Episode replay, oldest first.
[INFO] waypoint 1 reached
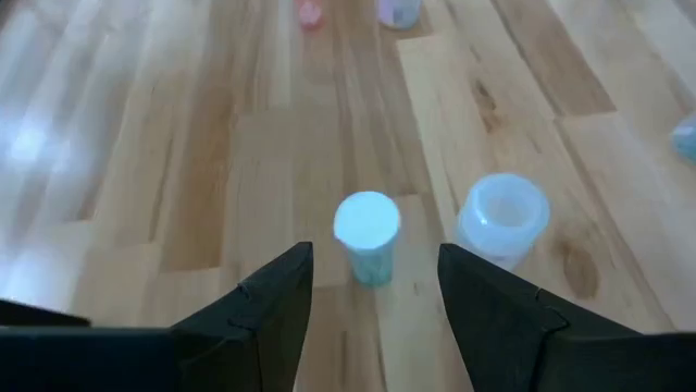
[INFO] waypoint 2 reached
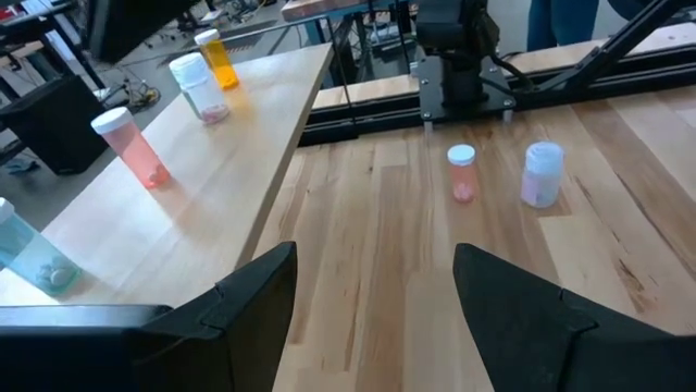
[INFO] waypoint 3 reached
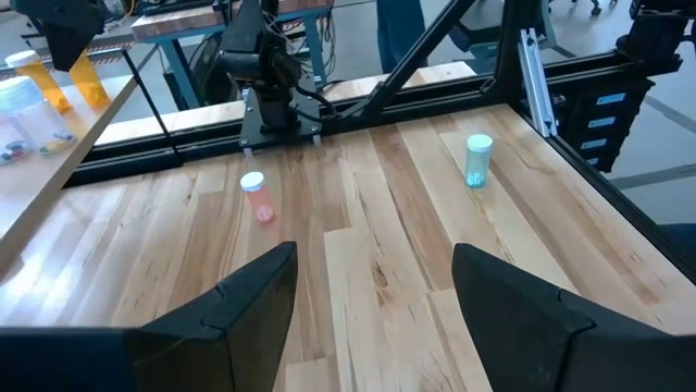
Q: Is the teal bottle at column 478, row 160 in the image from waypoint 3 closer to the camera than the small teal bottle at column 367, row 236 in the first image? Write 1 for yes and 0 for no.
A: 0
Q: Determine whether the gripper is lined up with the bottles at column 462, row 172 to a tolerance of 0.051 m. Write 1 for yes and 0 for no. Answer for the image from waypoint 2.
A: 0
